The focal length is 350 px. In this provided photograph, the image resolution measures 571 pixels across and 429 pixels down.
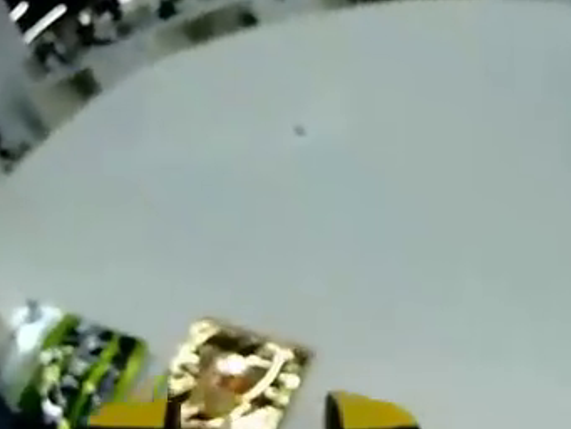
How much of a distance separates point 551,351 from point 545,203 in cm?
9.3

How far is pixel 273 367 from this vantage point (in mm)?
146

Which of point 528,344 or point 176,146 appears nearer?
point 528,344

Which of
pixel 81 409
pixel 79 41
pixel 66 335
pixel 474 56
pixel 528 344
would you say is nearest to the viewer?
pixel 528 344

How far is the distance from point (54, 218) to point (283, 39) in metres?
0.49

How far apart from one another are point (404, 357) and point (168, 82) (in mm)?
636

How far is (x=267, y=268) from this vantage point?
0.19 metres

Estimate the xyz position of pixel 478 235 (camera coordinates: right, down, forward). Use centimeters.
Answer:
(10.1, 0.9, 16.7)

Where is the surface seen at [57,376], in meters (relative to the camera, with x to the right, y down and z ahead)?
(-0.137, 0.097, 0.167)

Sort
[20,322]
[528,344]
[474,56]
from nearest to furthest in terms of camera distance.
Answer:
[528,344], [20,322], [474,56]

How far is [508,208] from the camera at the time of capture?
0.17m

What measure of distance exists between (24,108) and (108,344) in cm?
446.6

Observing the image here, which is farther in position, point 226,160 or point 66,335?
point 226,160

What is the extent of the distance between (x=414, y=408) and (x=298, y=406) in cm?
4.7

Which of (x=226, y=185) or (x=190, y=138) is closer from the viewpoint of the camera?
(x=226, y=185)

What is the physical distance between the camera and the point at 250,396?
0.453 ft

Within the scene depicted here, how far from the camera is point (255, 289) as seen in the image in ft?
0.60

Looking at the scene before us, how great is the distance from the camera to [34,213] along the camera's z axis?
1.235 feet

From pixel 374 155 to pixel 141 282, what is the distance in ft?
0.59

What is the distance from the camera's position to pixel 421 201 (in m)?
0.20

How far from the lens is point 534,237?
0.15 meters

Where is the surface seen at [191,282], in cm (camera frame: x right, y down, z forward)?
(-5.5, 3.9, 20.1)

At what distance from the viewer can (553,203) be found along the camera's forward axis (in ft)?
0.54
